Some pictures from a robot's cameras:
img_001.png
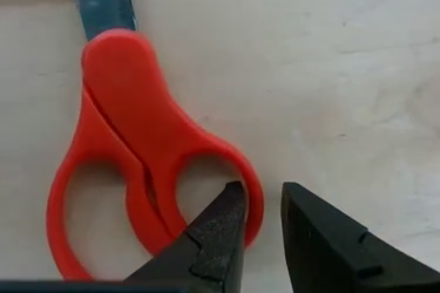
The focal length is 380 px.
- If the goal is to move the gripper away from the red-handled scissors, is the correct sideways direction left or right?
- Right.
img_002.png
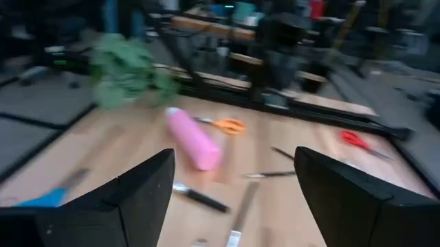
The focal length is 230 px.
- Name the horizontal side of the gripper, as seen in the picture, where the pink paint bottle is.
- Left.
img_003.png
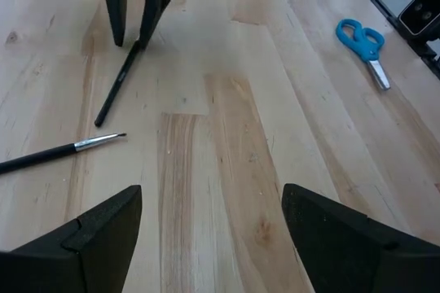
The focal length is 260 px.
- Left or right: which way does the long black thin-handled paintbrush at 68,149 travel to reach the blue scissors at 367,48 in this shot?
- Right.
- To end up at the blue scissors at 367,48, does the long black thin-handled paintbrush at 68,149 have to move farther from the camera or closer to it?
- Farther.
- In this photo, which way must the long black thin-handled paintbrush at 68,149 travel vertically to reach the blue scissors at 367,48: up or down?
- Up.
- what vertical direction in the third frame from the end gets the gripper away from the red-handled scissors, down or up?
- Down.
